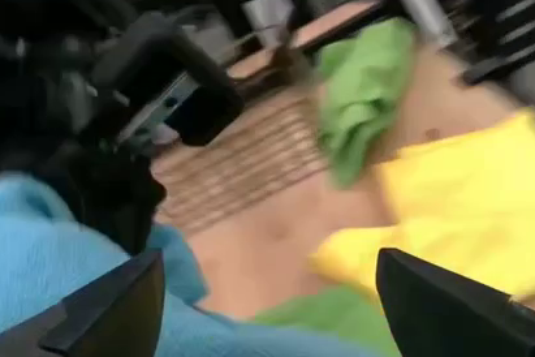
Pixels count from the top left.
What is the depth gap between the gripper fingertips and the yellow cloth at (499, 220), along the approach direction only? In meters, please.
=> Looks like 0.234 m.
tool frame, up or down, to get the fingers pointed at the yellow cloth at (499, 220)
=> Shift down.
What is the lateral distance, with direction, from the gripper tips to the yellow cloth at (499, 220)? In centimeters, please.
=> Probably 21.2 cm right.
